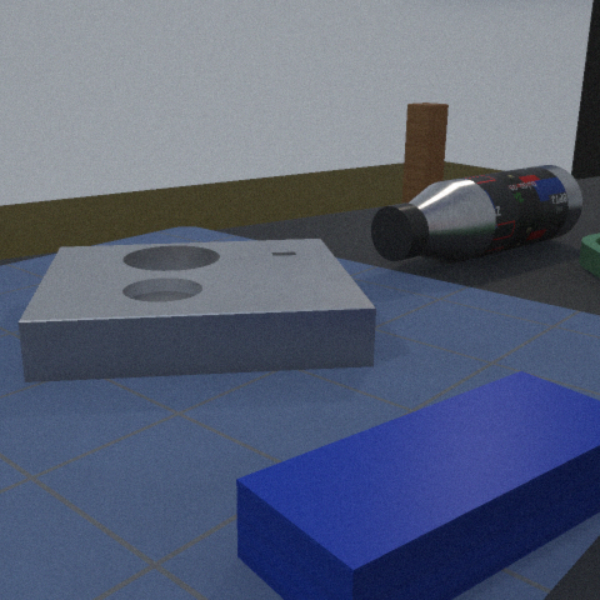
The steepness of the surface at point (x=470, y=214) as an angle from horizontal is 67 deg.
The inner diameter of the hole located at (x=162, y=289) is 3.3 centimetres.
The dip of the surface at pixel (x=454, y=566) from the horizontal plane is 90 deg.
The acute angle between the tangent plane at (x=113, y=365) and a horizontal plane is 90 deg.
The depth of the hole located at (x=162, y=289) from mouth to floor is 0.6 centimetres.
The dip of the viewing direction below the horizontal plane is 18 deg.
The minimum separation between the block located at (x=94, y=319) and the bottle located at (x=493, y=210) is 3.9 centimetres.
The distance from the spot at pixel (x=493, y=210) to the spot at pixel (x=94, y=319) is 24.4 centimetres.
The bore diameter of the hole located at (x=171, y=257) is 4.6 centimetres.
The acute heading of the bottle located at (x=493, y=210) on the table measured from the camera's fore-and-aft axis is 50 deg.
